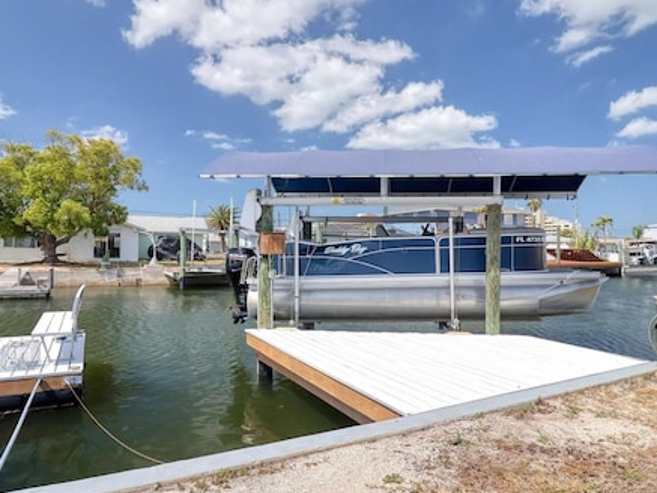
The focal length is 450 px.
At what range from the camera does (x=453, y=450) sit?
3.29 meters

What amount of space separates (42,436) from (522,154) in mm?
8980

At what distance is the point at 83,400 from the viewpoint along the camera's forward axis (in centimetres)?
711

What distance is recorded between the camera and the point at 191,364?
31.1 feet

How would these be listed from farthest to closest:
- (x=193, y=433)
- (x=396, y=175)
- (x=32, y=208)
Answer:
1. (x=32, y=208)
2. (x=396, y=175)
3. (x=193, y=433)

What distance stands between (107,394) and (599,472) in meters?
7.23

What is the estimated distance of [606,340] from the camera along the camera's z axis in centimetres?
1144

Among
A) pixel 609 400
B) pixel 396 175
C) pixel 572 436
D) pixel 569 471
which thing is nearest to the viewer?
pixel 569 471

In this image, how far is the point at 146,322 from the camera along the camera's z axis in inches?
585

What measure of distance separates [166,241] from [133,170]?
1254 centimetres

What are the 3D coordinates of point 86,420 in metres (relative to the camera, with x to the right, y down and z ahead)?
(-3.47, 2.50, 6.39)

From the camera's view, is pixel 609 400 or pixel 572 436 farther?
pixel 609 400

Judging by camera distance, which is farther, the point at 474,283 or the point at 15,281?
the point at 15,281

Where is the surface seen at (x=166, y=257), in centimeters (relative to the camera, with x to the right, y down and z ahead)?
(-1542, 111, 4255)

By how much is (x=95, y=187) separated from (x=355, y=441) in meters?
33.6

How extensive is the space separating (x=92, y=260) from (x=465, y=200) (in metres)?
35.3

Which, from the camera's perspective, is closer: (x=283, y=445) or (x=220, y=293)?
(x=283, y=445)

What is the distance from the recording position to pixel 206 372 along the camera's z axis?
8.92 meters

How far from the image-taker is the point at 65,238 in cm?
3192

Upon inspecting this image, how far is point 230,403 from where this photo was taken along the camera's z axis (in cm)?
719

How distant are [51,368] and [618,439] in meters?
7.14

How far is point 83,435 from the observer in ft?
19.5

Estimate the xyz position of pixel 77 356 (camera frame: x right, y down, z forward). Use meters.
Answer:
(-3.99, 1.76, 7.10)
